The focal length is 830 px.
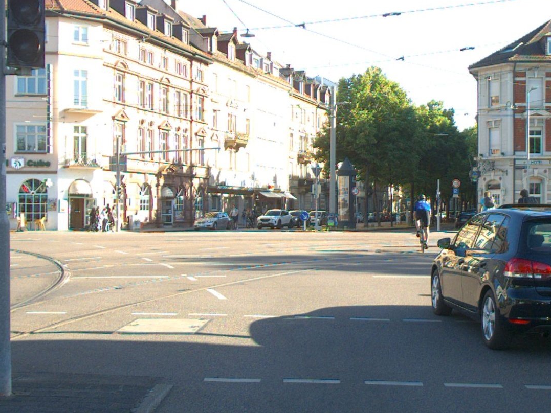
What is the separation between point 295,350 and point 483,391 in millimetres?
2216

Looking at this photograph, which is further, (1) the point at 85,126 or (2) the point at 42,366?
(1) the point at 85,126

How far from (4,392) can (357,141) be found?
199 ft

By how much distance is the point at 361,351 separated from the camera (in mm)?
8371

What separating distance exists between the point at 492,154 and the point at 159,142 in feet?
89.0

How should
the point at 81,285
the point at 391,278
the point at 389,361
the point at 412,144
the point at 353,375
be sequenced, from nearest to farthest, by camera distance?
the point at 353,375 < the point at 389,361 < the point at 81,285 < the point at 391,278 < the point at 412,144

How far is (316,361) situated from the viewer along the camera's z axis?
309 inches

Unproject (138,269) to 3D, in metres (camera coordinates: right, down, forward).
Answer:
(-2.94, 1.29, 18.09)

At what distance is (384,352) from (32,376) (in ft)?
11.0

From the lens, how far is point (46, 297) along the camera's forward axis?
1284 cm

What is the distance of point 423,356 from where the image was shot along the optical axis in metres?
8.17

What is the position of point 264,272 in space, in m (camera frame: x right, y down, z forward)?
(-0.22, 1.31, 17.32)

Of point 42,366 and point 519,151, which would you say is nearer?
point 42,366

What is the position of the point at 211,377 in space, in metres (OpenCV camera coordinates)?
(-0.55, 1.40, 7.17)

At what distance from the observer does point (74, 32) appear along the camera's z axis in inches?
2317

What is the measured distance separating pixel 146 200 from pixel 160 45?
39.9 ft

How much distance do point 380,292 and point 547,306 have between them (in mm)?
6034

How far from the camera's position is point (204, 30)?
7890 cm

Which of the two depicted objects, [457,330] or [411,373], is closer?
[411,373]

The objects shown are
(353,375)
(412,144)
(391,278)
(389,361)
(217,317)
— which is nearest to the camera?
(353,375)

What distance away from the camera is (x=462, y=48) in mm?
22272

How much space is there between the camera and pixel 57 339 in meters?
8.84

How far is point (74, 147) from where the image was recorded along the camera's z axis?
194 ft
